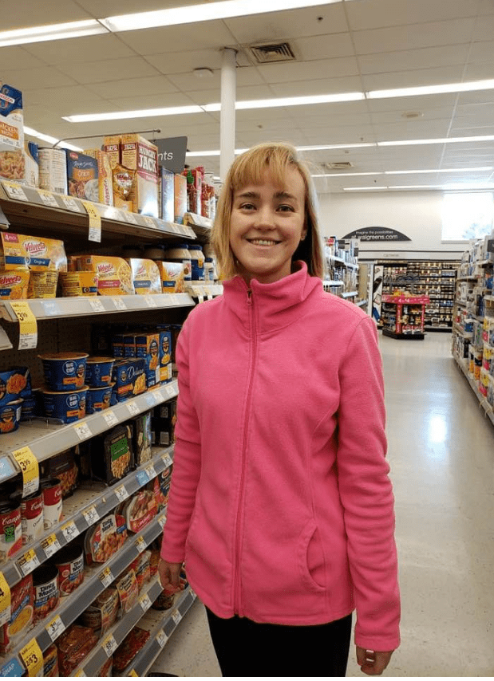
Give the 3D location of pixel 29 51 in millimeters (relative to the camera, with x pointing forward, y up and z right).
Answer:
(6102, 3365, -2525)

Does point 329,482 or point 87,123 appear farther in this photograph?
point 87,123

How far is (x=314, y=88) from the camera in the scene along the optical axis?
23.9ft

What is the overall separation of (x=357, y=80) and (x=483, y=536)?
5935mm

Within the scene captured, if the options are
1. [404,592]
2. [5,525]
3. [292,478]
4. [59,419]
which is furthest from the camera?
[404,592]

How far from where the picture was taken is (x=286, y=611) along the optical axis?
113 centimetres

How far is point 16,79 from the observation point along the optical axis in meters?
7.03

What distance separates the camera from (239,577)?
3.79 feet

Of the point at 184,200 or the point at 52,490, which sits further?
the point at 184,200

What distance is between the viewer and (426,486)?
13.6 feet

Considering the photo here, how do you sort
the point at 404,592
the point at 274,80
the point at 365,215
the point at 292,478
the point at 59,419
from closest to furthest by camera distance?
1. the point at 292,478
2. the point at 59,419
3. the point at 404,592
4. the point at 274,80
5. the point at 365,215

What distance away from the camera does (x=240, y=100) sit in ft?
25.9

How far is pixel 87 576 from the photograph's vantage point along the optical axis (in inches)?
73.0

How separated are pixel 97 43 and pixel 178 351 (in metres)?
5.76

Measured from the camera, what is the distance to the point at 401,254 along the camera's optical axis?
16734 mm

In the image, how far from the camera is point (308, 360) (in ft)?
3.76

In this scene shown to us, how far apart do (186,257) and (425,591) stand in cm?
213

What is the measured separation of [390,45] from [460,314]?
6218 millimetres

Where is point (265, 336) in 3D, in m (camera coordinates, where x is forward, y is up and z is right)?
(1.20, 0.01, 0.04)

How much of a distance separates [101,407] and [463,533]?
2.63 meters

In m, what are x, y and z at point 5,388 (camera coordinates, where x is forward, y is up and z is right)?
(1.56, -0.14, -0.72)

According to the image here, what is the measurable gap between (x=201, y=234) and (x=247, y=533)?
201cm

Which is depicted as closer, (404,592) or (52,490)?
(52,490)
